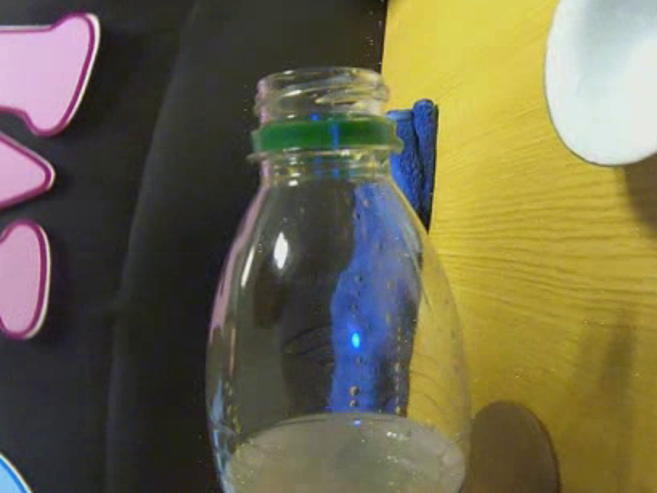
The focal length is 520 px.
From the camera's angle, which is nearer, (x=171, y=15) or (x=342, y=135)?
(x=342, y=135)

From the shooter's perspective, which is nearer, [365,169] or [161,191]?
[365,169]

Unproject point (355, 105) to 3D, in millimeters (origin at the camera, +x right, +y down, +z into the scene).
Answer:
(5, -32, 98)

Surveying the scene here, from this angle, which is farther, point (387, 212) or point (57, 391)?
point (57, 391)

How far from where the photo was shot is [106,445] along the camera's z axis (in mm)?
420

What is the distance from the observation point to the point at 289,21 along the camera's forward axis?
0.501 metres

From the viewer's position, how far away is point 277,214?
0.097 m

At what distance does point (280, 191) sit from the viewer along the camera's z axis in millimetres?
98

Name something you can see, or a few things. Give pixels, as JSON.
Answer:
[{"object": "white teacup", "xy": [648, 53]}, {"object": "water bottle", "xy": [338, 394]}]

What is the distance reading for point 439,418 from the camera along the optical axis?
0.317 ft

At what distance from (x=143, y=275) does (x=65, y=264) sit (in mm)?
75

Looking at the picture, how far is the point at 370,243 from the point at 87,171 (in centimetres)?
41.4

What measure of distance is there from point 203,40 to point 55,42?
151 mm

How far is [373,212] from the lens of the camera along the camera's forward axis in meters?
0.096

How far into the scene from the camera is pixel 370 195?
0.317 feet

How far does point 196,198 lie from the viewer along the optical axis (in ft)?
1.529

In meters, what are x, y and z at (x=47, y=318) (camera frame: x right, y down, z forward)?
(-0.253, 0.071, 0.410)
